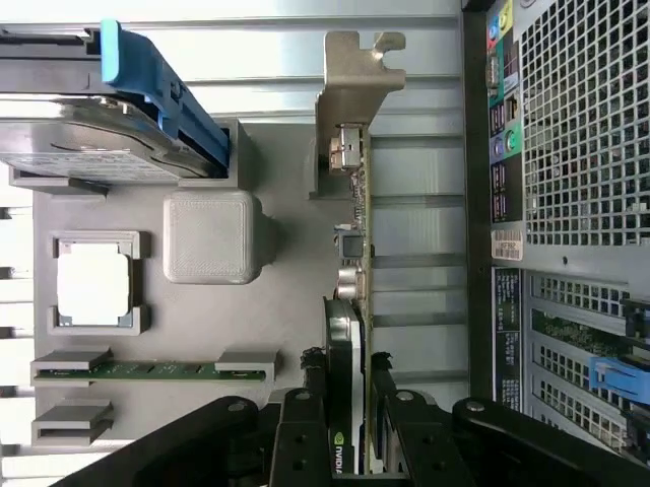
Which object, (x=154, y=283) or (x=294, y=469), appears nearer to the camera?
(x=294, y=469)

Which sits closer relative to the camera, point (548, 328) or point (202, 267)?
point (202, 267)

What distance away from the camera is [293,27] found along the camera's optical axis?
26.2cm

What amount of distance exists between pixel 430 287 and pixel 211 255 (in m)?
0.182

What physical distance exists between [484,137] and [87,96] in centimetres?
21.8

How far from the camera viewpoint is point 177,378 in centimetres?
23.2

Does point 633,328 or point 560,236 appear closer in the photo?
point 633,328

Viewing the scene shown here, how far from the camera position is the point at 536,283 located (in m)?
0.239

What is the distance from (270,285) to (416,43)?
0.187 meters

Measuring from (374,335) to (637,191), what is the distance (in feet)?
0.569

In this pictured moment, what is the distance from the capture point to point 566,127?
0.584 ft

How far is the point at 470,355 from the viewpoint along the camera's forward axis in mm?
255

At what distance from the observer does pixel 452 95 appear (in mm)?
264

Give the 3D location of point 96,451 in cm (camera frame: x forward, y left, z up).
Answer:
(26.9, 15.5, -13.9)

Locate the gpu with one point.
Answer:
[354, 214]

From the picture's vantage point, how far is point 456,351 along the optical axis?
26.7 cm

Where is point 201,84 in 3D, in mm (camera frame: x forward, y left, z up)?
(264, 81, 109)

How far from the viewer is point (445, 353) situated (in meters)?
0.268
